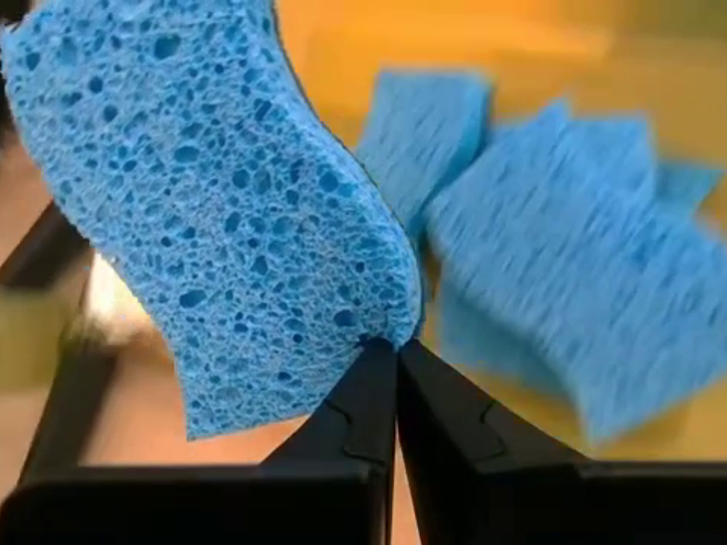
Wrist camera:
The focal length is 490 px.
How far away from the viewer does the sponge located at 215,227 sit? 10.8 centimetres
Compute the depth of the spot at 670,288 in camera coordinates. 15.6 centimetres
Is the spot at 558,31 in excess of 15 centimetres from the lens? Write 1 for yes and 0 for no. 1
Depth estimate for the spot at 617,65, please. 21.8 centimetres
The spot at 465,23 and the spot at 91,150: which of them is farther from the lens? the spot at 465,23
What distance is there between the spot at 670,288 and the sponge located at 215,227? 13.9 centimetres
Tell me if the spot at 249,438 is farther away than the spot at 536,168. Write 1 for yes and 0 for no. 1
